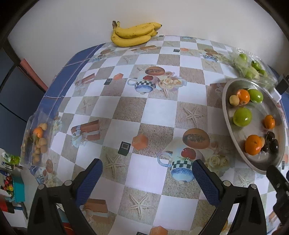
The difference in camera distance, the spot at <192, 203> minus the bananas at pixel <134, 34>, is -17 cm.
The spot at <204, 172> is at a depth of 8 cm.
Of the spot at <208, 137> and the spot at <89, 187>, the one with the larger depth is the spot at <208, 137>.
